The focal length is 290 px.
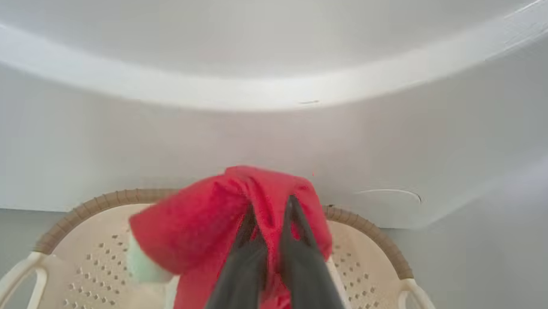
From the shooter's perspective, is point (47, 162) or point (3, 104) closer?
point (3, 104)

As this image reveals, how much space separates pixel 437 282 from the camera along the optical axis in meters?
0.39

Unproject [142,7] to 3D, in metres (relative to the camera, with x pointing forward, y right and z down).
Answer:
(0.145, -0.066, -0.074)

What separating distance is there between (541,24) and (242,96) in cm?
16.1

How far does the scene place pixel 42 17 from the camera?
0.478 feet

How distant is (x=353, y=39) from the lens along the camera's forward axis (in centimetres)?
15.9

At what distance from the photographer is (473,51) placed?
151mm

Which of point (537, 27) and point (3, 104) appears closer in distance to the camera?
point (537, 27)

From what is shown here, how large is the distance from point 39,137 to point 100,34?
10.6 centimetres

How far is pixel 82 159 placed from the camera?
0.765 feet

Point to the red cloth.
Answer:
(202,228)

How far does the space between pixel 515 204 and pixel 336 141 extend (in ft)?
1.59

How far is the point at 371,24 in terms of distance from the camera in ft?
0.50

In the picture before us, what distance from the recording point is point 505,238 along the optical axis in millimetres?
453

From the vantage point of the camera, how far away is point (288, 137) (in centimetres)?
20.8

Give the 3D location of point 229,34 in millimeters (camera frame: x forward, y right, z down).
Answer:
(159, -24, -66)

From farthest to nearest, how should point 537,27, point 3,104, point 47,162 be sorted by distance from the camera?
point 47,162
point 3,104
point 537,27

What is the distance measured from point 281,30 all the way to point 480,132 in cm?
15.9
